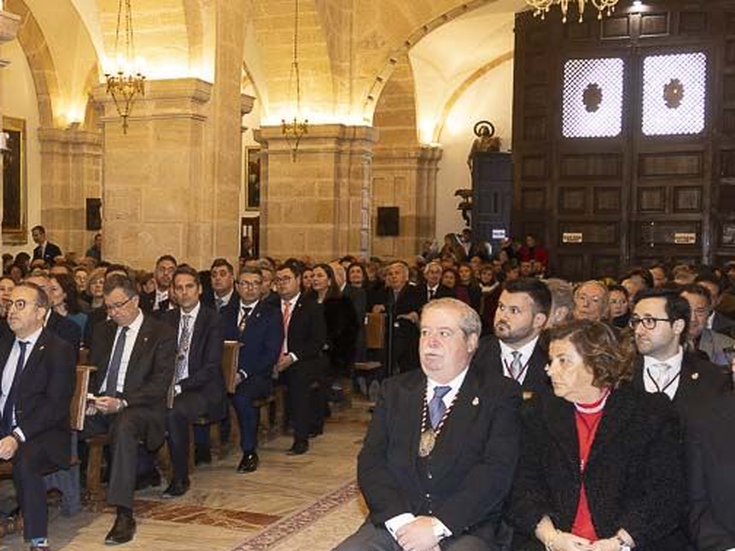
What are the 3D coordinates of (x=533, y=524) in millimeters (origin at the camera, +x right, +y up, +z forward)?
(530, -818, 3549)

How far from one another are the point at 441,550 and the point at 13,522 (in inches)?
117

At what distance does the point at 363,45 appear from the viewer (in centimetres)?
1591

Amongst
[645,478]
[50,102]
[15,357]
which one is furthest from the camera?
[50,102]

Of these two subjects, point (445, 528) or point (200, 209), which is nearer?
point (445, 528)

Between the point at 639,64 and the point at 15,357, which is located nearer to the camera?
the point at 15,357

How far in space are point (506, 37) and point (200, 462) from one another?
45.4ft

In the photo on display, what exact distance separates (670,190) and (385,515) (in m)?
15.3

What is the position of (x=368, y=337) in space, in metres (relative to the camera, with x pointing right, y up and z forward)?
(-0.02, -0.58, 9.86)

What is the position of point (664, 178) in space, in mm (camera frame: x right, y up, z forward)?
(4724, 1558, 18058)

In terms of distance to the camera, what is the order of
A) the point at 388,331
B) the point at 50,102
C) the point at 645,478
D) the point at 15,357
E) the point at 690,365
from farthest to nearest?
the point at 50,102
the point at 388,331
the point at 15,357
the point at 690,365
the point at 645,478

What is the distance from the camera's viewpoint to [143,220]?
11364 millimetres

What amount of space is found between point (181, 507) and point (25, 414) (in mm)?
1362

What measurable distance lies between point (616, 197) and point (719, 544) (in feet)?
49.8

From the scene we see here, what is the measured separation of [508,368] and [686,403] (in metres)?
1.27

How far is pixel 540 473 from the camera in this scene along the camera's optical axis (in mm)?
3595

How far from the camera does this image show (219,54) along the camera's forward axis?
11.7m

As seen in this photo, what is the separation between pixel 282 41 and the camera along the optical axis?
49.1ft

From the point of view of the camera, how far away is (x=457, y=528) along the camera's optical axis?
12.0 ft

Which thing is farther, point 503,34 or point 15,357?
point 503,34

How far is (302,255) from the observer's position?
50.0 feet

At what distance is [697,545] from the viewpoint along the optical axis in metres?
3.49

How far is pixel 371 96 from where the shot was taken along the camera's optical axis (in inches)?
626
